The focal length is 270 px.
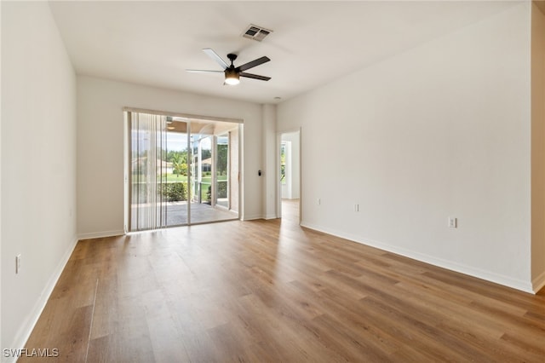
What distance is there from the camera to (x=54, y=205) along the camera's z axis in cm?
296

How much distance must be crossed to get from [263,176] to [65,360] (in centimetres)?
519

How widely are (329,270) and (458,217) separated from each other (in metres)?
1.65

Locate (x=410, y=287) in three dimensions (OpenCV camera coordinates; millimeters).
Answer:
(1420, 1094, 2738)

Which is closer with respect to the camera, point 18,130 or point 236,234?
point 18,130

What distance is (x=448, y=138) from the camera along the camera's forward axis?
3.23 m

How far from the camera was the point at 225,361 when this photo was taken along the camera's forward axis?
5.49 ft

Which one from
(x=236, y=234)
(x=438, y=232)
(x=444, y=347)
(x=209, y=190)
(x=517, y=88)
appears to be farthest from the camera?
(x=209, y=190)

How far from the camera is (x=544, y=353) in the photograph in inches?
68.9

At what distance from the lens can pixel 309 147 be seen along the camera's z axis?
547cm

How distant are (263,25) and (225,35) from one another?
524 mm

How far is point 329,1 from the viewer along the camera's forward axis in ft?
8.50

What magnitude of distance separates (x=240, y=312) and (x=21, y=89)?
2.37 meters

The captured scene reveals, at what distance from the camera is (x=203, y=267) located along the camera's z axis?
329 centimetres

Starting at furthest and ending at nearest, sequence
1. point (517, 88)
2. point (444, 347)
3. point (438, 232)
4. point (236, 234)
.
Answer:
point (236, 234)
point (438, 232)
point (517, 88)
point (444, 347)

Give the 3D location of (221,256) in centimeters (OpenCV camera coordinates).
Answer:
(-71, 104, 371)

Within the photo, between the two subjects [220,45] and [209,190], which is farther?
[209,190]

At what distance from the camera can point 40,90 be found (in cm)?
240

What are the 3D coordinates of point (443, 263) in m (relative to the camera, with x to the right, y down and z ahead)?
(2.12, 1.02, 3.29)

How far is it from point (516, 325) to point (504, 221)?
1.16 meters

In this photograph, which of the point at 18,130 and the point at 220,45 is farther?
the point at 220,45

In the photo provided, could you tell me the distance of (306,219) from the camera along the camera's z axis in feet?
18.6

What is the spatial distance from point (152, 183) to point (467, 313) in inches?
200
